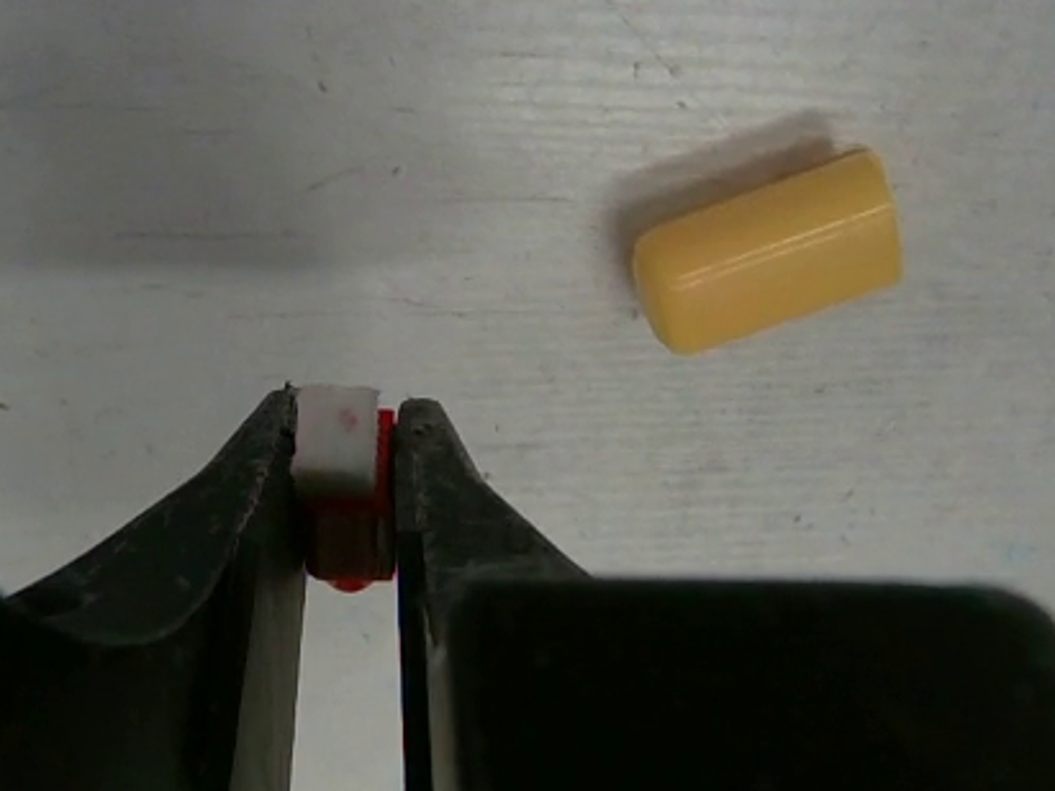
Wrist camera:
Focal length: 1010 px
The estimate for the length of the yellow cap is 41 millimeters.
